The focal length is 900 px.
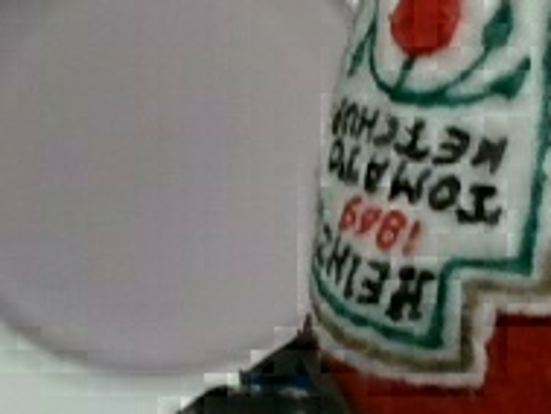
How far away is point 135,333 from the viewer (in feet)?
1.577

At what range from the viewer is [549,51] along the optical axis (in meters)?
0.131

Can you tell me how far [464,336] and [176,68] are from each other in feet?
1.128

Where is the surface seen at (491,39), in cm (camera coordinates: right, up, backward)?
(3.2, 2.5, -13.3)

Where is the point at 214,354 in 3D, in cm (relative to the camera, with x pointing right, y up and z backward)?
(-3.2, -7.8, -47.8)

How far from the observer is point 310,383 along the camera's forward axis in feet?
0.449

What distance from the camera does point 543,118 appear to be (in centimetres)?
13.2

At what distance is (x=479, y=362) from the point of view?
0.138 m

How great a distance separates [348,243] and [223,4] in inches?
13.00

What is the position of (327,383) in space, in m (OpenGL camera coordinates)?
(0.008, -0.026, -0.134)

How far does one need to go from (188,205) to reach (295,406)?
1.127 ft

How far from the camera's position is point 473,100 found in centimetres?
13.4

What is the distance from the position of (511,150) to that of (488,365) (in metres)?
0.033

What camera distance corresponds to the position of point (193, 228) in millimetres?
468

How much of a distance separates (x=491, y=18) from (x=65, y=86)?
0.364 meters

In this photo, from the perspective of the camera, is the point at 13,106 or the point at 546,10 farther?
the point at 13,106

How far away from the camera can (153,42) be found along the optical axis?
45.9cm

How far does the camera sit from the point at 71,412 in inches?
19.38

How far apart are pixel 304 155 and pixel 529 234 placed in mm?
330

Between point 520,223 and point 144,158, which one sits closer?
point 520,223
